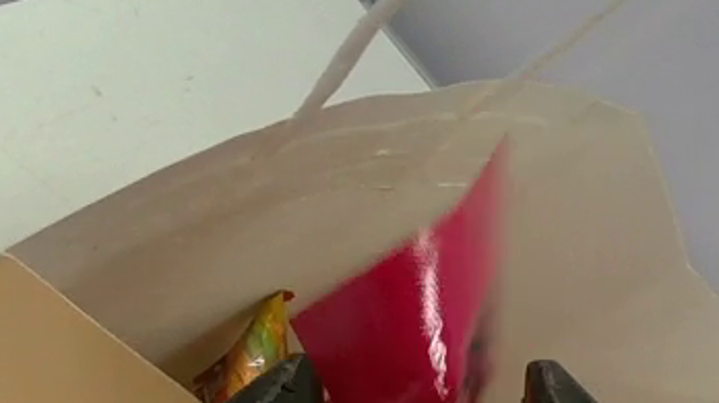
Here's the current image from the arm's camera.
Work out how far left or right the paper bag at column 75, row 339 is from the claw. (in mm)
70 millimeters left
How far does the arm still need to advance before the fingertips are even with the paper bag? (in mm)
13 millimeters
